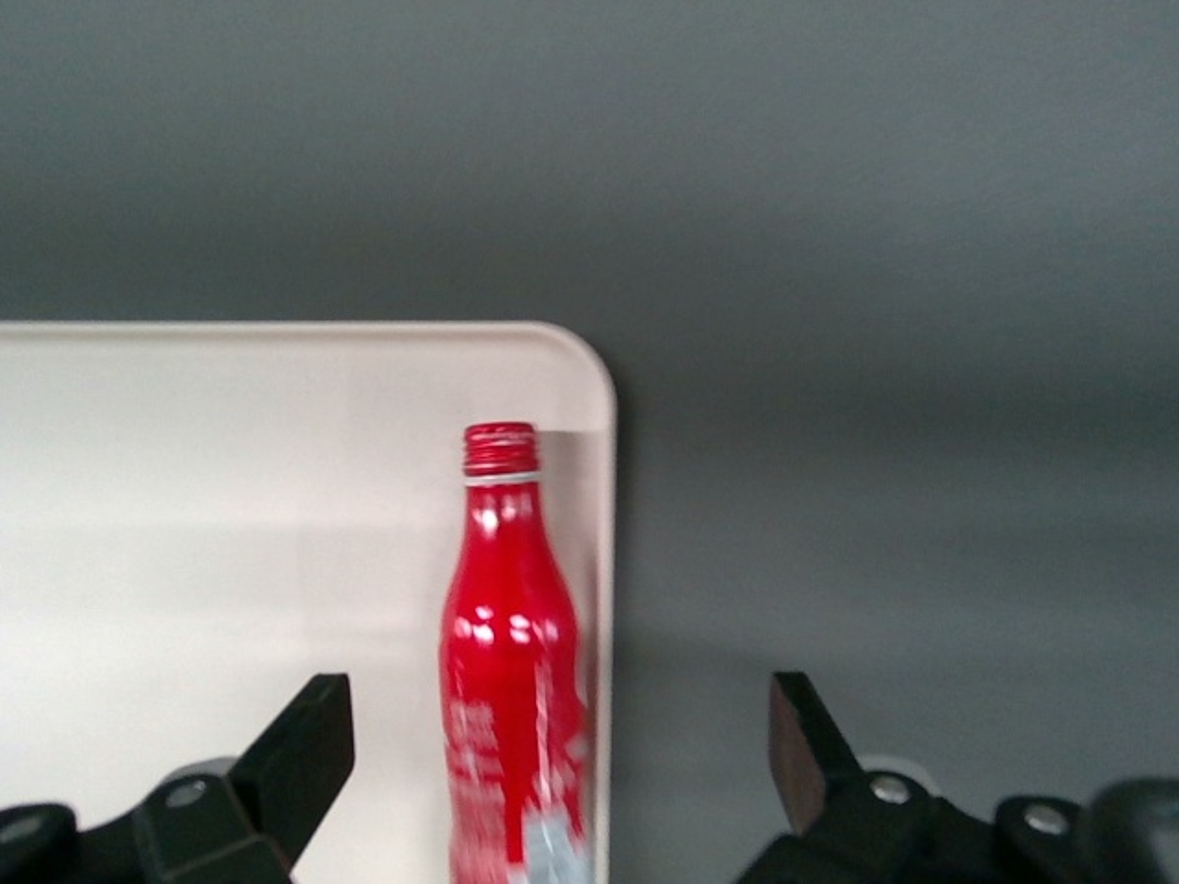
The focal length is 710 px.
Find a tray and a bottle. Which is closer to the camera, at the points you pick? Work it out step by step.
Tray: at (231, 498), depth ≈ 31.2 cm
Bottle: at (513, 709), depth ≈ 25.5 cm
Compare the depths: 25.5 < 31.2
Closer: bottle
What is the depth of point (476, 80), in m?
0.313
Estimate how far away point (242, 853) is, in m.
0.077
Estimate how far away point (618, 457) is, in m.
0.302
